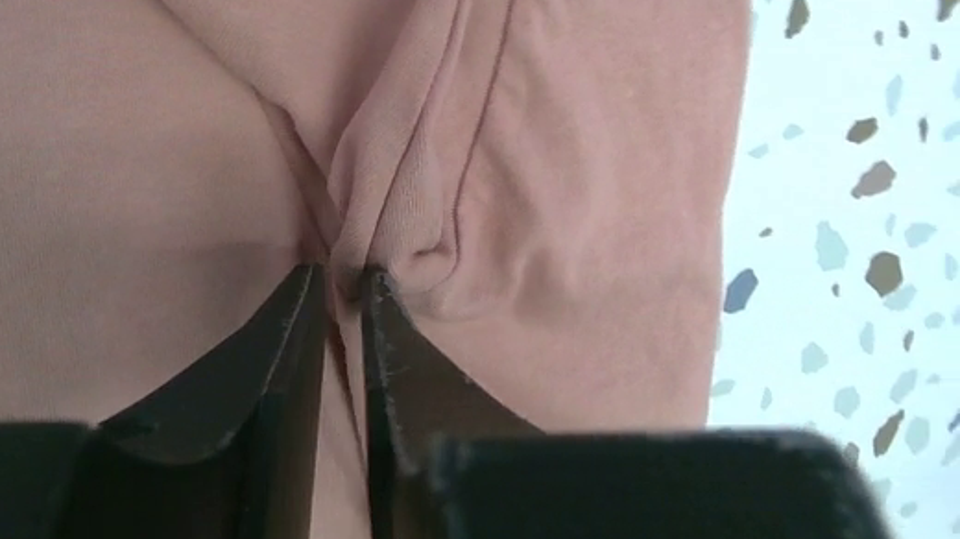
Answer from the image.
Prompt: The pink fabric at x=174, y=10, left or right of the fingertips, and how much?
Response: Should be 3.3 cm to the left.

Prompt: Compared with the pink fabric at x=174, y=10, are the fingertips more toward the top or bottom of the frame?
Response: The fingertips are closer to the bottom edge than the pink fabric at x=174, y=10.

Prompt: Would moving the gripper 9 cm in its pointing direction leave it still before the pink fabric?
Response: no

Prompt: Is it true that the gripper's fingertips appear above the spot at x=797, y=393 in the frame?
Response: Yes.

